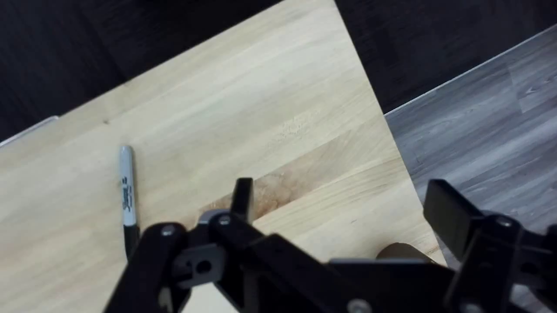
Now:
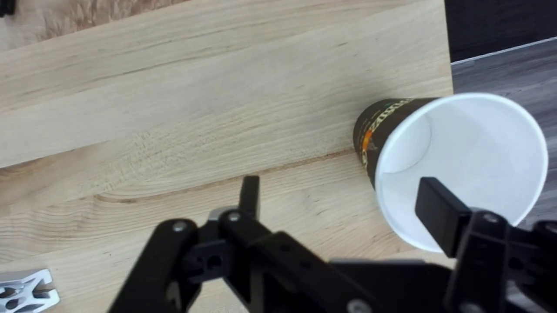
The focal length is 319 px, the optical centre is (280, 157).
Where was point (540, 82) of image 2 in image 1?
[495, 94]
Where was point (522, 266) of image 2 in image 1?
on the gripper
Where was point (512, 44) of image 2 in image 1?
[463, 70]
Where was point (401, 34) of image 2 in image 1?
[390, 205]
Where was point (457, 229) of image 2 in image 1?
on the gripper
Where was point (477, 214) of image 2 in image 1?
on the gripper
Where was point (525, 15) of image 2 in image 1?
[467, 44]
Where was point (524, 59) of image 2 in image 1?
[477, 79]
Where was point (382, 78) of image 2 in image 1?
[385, 232]
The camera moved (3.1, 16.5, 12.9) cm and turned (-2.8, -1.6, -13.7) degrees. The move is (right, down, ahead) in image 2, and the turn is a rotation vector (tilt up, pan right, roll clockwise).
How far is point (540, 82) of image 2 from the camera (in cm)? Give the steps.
Same point in image 1: (495, 94)
Lens distortion: small
Without the rotation = (495, 94) rotated by (2.8, 1.6, 13.7) degrees = (521, 132)
Shift in y = 132 - 82 = 50 px
Pixels from centre = 132 - 157 = -25 px
Depth = (focal length * move down - pixels from centre * move ahead) / shift = (319 * 16.5 - (-25) * 12.9) / 50 = (5263.5 - (-322.5)) / 50 = 5586 / 50 = 111.7 cm
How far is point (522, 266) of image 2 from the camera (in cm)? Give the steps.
Same point in image 1: it moves with the camera, so can't triangulate
Depth: about 11.4 cm
